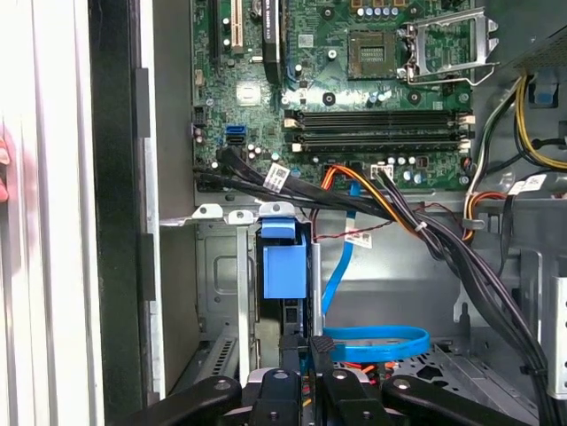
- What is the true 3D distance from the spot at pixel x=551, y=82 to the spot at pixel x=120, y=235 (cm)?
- 37.0 cm.
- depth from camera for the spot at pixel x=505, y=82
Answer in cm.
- 30.7 cm.
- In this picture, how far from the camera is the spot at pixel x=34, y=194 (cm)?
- 33.6 cm.
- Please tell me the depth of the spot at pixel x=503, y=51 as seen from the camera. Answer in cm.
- 27.1 cm.
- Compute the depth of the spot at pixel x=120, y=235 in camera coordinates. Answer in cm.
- 15.8 cm.
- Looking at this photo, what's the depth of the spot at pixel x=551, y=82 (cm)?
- 30.9 cm.
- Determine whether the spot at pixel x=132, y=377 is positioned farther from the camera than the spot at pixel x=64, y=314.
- No.
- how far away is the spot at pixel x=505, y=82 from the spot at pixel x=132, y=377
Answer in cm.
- 35.9 cm.
